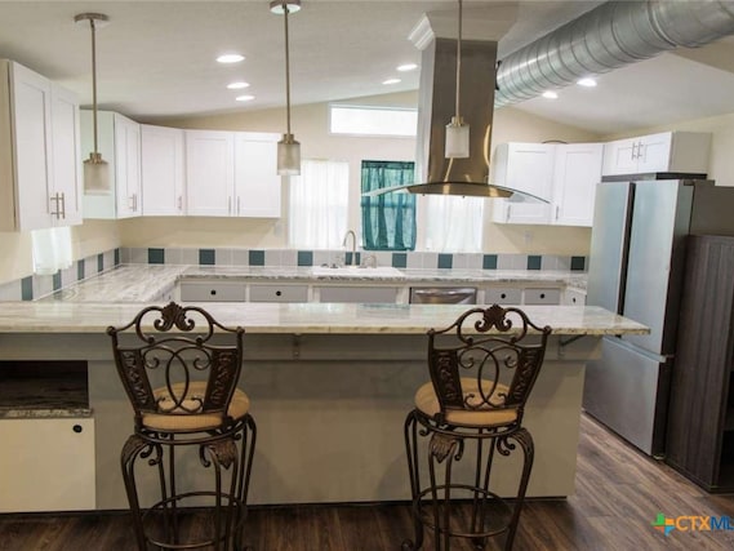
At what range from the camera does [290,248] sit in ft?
18.6

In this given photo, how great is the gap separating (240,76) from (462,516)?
2.94m

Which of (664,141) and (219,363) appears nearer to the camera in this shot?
(219,363)

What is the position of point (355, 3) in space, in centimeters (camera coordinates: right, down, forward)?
(-5, -120, 253)

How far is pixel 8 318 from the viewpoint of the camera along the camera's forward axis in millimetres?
2409

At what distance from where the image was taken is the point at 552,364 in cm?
292

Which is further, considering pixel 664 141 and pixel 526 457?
pixel 664 141

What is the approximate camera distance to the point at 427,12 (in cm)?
287

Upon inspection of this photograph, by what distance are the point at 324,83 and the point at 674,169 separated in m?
2.84

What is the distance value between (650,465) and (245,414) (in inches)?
104

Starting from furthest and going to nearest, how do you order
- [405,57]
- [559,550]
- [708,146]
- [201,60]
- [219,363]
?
[708,146], [405,57], [201,60], [559,550], [219,363]

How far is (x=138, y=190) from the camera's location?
475 cm

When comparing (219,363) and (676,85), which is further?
(676,85)

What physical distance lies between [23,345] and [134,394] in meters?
0.84

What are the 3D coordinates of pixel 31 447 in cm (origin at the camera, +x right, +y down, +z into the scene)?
(-153, 78, 257)

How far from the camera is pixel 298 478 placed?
2.84 m

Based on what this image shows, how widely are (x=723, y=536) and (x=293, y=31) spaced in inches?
127

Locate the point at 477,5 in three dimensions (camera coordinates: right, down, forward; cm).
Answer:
(55, -134, 287)

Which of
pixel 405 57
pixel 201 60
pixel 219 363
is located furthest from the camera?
pixel 405 57

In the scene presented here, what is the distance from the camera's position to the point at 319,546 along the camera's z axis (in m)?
2.55

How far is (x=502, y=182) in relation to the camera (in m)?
5.66

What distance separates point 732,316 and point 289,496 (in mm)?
2551

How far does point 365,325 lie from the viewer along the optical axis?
8.15 ft
